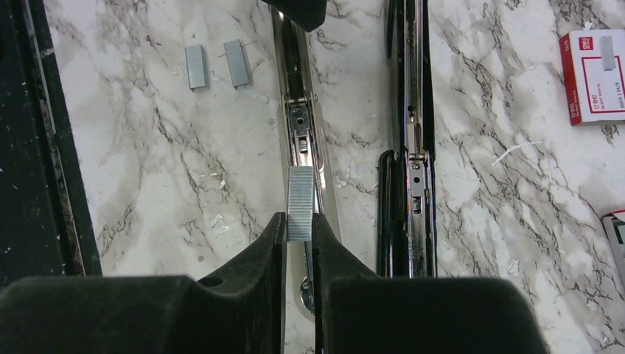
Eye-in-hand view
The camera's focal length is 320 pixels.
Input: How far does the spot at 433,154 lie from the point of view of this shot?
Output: Around 20.3 cm
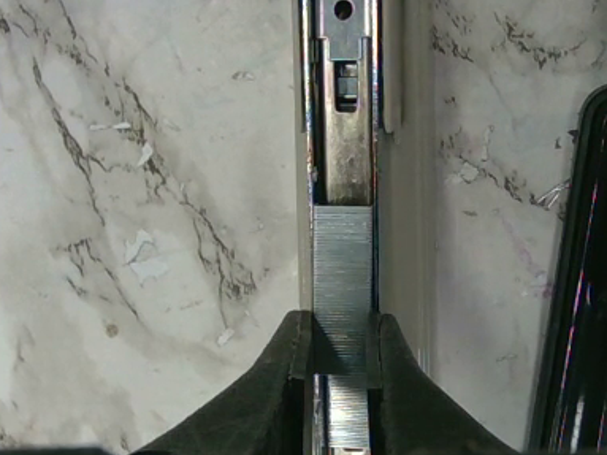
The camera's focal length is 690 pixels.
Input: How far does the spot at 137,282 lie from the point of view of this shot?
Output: Around 20.2 cm
